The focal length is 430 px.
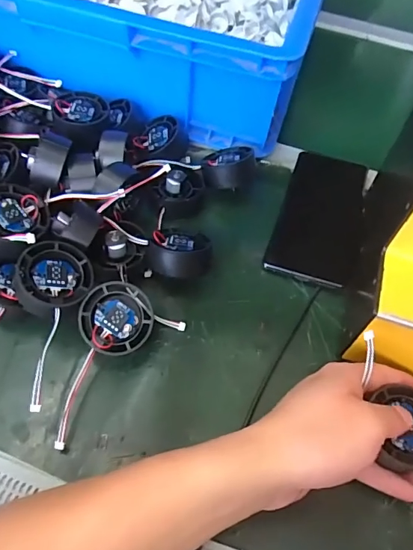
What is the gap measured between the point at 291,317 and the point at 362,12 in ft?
3.47

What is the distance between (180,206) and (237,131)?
109 mm

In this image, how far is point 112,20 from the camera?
0.39 metres

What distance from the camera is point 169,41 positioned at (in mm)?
395

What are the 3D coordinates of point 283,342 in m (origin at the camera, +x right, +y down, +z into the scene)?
(0.062, 0.055, 0.349)

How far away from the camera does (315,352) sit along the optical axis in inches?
13.74

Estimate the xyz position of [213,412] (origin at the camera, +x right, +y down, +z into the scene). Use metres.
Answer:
(0.005, 0.097, 0.308)

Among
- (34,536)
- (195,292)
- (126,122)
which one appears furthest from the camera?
(126,122)

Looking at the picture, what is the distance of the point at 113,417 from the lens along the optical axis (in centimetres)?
30.3

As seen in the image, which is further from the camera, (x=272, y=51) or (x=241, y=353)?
(x=272, y=51)

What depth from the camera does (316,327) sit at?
0.36 meters

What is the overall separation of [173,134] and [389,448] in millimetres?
331

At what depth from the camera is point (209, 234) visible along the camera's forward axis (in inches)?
16.34

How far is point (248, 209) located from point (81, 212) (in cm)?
17.0

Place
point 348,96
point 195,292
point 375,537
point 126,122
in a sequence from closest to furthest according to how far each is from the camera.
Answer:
point 375,537, point 195,292, point 126,122, point 348,96

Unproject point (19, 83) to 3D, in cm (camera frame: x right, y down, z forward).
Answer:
(-20.0, -20.5, 46.2)

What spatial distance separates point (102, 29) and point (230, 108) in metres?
0.14

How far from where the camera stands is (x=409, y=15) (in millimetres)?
1002

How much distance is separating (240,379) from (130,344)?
0.282 ft

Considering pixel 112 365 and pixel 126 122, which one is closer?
pixel 112 365

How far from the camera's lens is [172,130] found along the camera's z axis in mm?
432

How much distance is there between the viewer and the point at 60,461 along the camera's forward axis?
0.936ft

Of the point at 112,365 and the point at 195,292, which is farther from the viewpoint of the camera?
the point at 195,292
